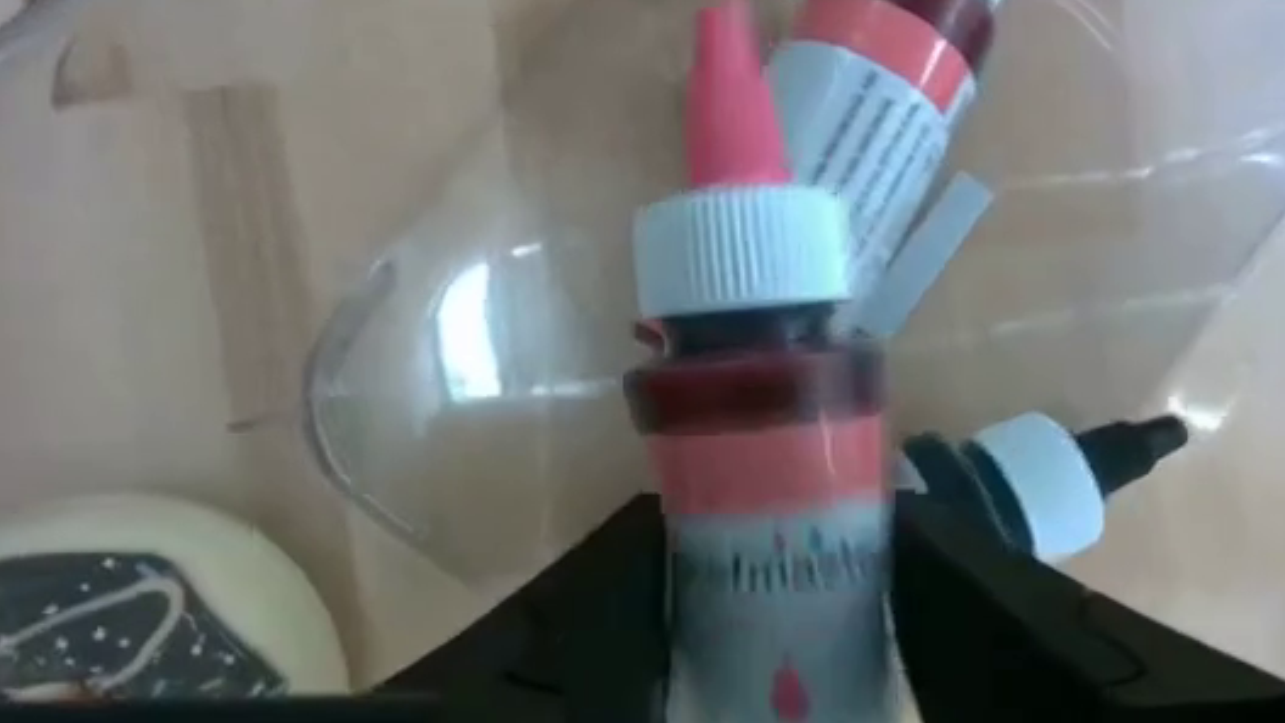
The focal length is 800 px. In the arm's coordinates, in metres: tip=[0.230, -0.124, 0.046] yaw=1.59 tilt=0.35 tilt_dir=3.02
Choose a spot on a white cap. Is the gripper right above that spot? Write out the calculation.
White cap: at (1030, 446)
Going straight down, the gripper lands at: (794, 535)
Gap right in the image ≈ 0.045 m
Gap up in the image ≈ 0.010 m
Image right, in the arm's axes = (cos(yaw), sin(yaw)) = (cos(1.59), sin(1.59)) = (-0.019, 1.000)
Image up, in the arm's axes = (-sin(yaw), cos(yaw)) = (-1.000, -0.019)
Move = gap right × image right + gap up × image up = 0.045 × (-0.019, 1.000) + 0.010 × (-1.000, -0.019) = (-0.011, 0.045) m
Goal = tip + move = (0.230, -0.124) + (-0.011, 0.045) = (0.219, -0.079) m
Length of the move = √((-0.011)² + 0.045²) = 0.046 m
Lined up (within 0.02 m)? 0.046 ≥ 0.02, so no
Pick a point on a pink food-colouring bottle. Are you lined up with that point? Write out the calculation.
Pink food-colouring bottle: at (755, 402)
Going straight down, the gripper lands at: (794, 535)
Gap right in the image ≈ -0.007 m
Gap up in the image ≈ 0.019 m
Image right, in the arm's axes = (cos(yaw), sin(yaw)) = (cos(1.59), sin(1.59)) = (-0.019, 1.000)
Image up, in the arm's axes = (-sin(yaw), cos(yaw)) = (-1.000, -0.019)
Move = gap right × image right + gap up × image up = -0.007 × (-0.019, 1.000) + 0.019 × (-1.000, -0.019) = (-0.019, -0.007) m
Goal = tip + move = (0.230, -0.124) + (-0.019, -0.007) = (0.211, -0.131) m
Length of the move = √((-0.019)² + (-0.007)²) = 0.02025 m
Lined up (within 0.02 m)? 0.02025 ≥ 0.02, so no
